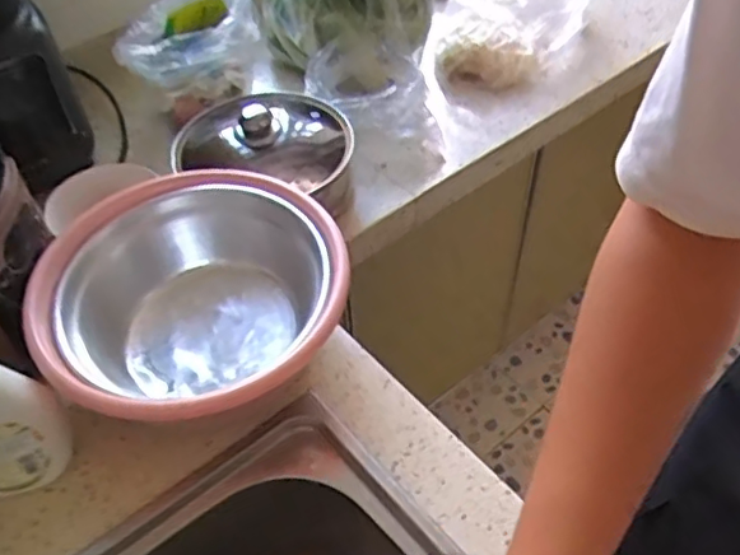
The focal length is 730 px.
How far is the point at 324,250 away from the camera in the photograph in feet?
2.270

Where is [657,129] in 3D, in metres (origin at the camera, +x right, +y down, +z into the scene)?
(0.149, -0.077, 0.379)

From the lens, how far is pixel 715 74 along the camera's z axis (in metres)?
0.339

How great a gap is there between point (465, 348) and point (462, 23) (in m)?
0.687

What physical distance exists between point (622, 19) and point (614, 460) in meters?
0.891

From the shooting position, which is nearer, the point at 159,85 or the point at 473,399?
the point at 159,85

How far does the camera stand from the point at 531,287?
1520mm

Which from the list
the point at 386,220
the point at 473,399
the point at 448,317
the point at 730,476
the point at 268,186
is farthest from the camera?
the point at 473,399

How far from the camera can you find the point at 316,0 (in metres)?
0.927

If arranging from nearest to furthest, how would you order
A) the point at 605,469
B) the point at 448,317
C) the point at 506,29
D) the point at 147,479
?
the point at 605,469, the point at 147,479, the point at 506,29, the point at 448,317

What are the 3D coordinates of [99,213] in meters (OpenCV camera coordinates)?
(-0.269, -0.064, 0.725)

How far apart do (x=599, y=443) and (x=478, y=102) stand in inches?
26.29

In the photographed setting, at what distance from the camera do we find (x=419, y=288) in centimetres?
130.1

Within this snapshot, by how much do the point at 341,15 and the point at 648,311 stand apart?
0.645 m

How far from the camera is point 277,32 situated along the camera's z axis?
1.035 meters

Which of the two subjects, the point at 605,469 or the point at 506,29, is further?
the point at 506,29

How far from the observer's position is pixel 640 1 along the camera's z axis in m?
1.130

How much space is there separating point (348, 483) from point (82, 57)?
76.0cm

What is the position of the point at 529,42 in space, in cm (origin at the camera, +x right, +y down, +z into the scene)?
(21.7, -32.0, 99.5)

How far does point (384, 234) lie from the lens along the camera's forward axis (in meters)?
0.891

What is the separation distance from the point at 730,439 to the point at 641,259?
0.803ft

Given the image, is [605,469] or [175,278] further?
[175,278]

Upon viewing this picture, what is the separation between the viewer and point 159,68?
34.83 inches
